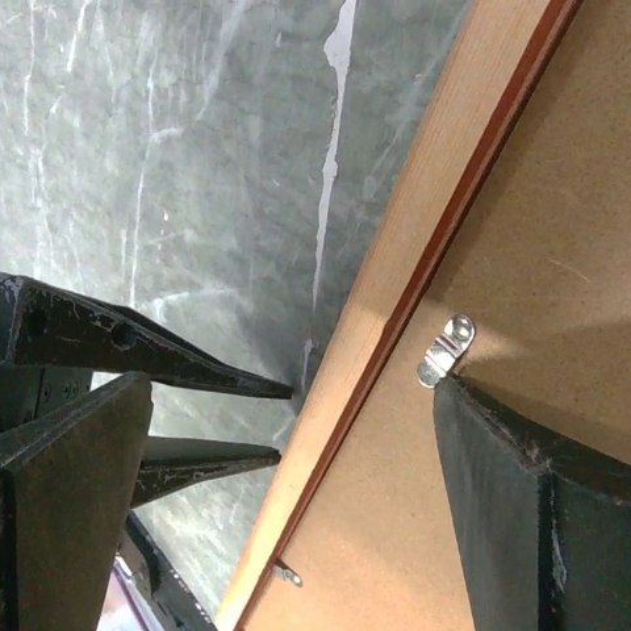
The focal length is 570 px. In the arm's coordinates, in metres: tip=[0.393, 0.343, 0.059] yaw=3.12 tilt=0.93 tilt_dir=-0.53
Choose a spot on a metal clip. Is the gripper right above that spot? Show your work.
Metal clip: at (452, 342)
Where the gripper would land: (362, 351)
Offset right in the image ≈ 0.026 m
Offset up in the image ≈ 0.012 m
Image right, in the arm's axes = (cos(yaw), sin(yaw)) = (cos(3.12), sin(3.12)) = (-1.000, 0.022)
Image up, in the arm's axes = (-sin(yaw), cos(yaw)) = (-0.022, -1.000)
Move = offset right × image right + offset up × image up = 0.026 × (-1.000, 0.022) + 0.012 × (-0.022, -1.000) = (-0.026, -0.011) m
Target = tip + move = (0.393, 0.343) + (-0.026, -0.011) = (0.367, 0.332) m
Length of the move = √((-0.026)² + (-0.011)²) = 0.028 m
Lined up (within 0.02 m)? 0.028 ≥ 0.02, so no
